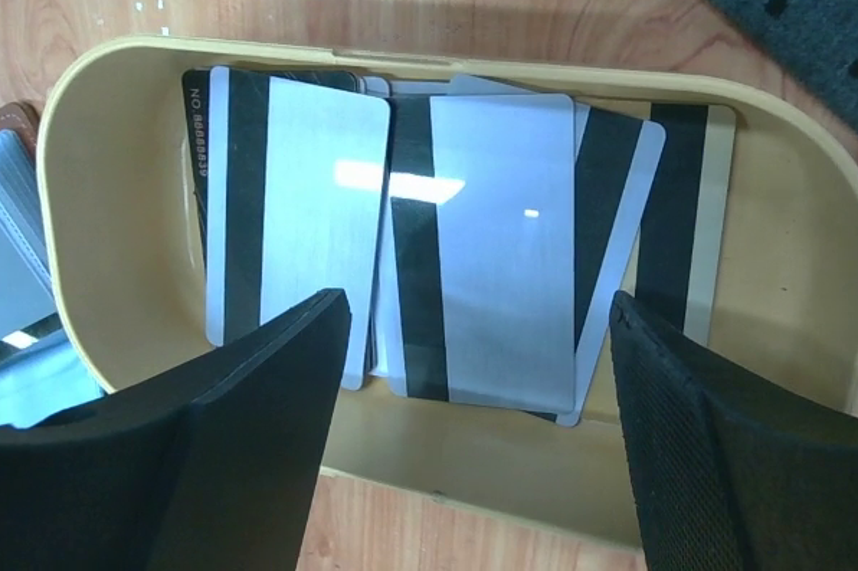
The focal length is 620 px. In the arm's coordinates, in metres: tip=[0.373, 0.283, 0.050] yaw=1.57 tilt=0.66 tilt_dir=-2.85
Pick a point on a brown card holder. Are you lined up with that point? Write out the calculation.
Brown card holder: pixel (16, 117)
Going straight down, the gripper lands at: (487, 283)
Offset right in the image ≈ -0.162 m
Offset up in the image ≈ 0.040 m
Image right, in the arm's axes = (cos(yaw), sin(yaw)) = (cos(1.57), sin(1.57)) = (0.001, 1.000)
Image up, in the arm's axes = (-sin(yaw), cos(yaw)) = (-1.000, 0.001)
Move = offset right × image right + offset up × image up = -0.162 × (0.001, 1.000) + 0.040 × (-1.000, 0.001) = (-0.040, -0.162) m
Target = tip + move = (0.373, 0.283) + (-0.040, -0.162) = (0.333, 0.121) m
Distance to move = √((-0.040)² + (-0.162)²) = 0.167 m
Lined up (within 0.02 m)? 0.167 ≥ 0.02, so no
